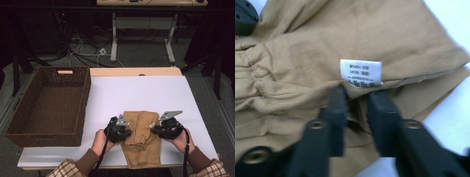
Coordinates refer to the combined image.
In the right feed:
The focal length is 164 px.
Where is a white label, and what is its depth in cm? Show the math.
Position in the image: (361, 74)
Endpoints: (341, 73), (381, 73)
Size in pixels = 381 - 341 = 40 px
Real size ≈ 2.3 cm
Depth = focal length × real size / size in pixels = 164 × 2.3 / 40 = 9.4 cm
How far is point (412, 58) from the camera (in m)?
0.09
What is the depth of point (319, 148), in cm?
5.7
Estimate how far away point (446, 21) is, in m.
0.17
